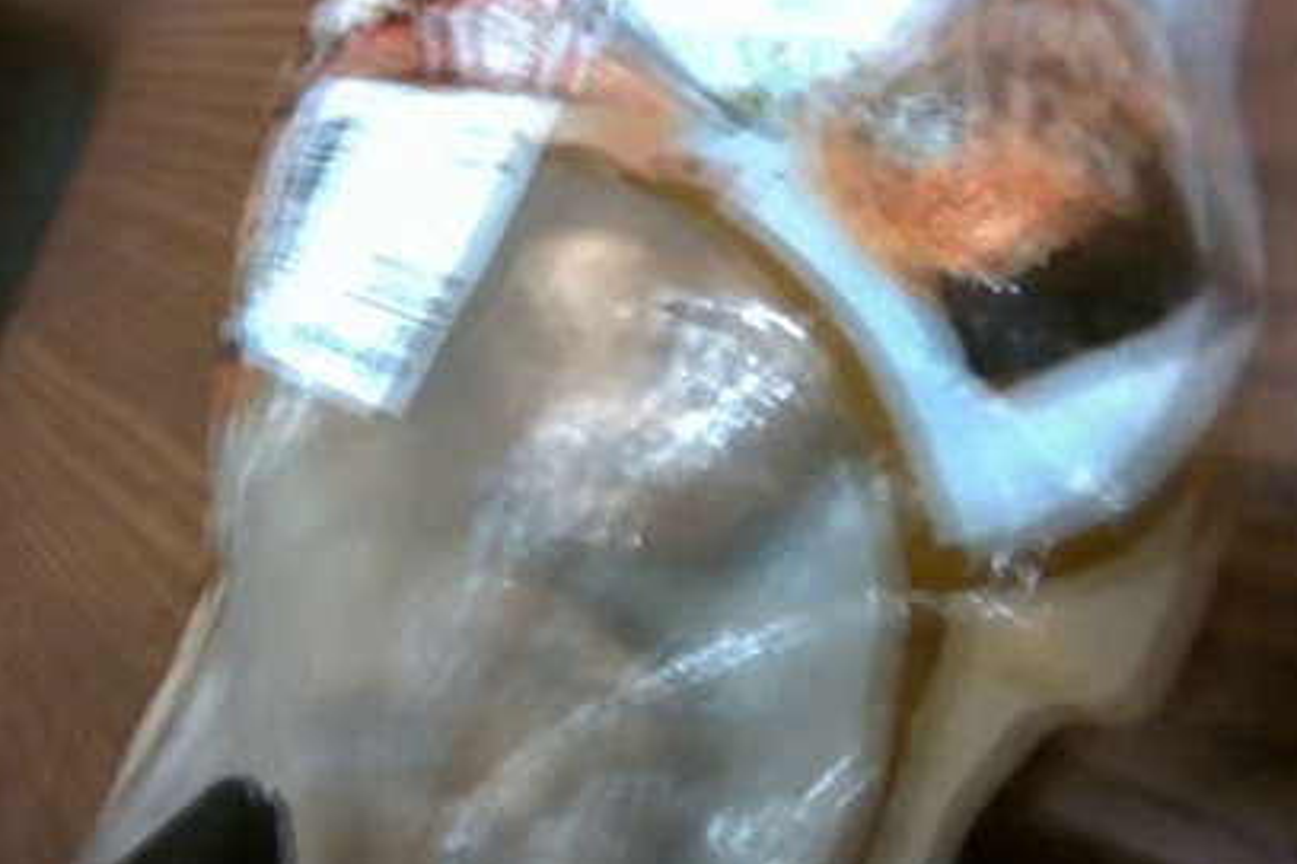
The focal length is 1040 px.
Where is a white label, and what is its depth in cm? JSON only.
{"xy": [403, 161], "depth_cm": 14.0}
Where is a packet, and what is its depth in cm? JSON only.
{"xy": [744, 323], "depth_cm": 12.1}
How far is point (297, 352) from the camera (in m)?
0.148
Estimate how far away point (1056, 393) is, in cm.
10.7
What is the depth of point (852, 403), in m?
0.115
